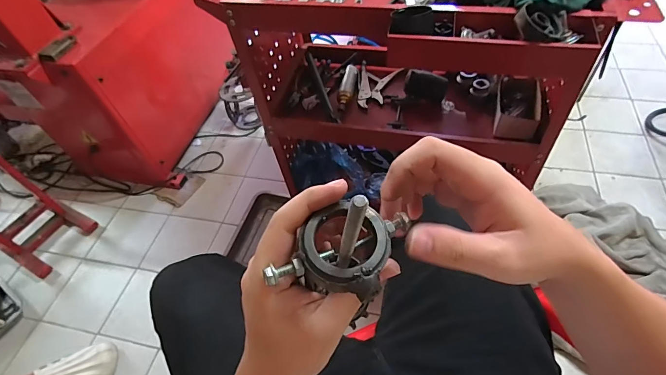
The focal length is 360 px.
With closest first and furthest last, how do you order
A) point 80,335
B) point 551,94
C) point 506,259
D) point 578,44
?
1. point 506,259
2. point 578,44
3. point 551,94
4. point 80,335

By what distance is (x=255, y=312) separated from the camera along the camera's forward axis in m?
0.209

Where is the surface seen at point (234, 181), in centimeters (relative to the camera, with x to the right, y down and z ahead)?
(-34.4, -2.3, 130.2)

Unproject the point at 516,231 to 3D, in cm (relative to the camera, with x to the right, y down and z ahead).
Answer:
(10.3, 2.4, 20.1)

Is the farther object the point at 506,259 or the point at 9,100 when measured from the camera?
the point at 9,100

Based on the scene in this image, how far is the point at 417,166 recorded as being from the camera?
0.203m

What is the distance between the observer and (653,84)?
127.6 centimetres

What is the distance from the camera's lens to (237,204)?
123.0 cm

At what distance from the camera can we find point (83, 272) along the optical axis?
1158mm

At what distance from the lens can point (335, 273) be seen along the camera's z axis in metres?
0.188

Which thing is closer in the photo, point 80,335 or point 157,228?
point 80,335

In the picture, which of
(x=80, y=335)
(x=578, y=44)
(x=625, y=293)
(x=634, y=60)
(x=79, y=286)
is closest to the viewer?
(x=625, y=293)

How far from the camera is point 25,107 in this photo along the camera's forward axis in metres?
1.126

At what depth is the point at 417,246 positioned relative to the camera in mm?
193

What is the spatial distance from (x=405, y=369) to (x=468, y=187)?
11.59 inches

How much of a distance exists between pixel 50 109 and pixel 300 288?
1.244 m

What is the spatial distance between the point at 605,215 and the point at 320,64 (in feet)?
2.995

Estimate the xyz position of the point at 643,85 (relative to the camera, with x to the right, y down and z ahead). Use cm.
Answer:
(113.8, -37.3, 127.8)

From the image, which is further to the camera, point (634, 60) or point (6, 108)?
point (634, 60)

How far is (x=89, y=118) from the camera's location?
45.05 inches

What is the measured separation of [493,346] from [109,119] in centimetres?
122.0
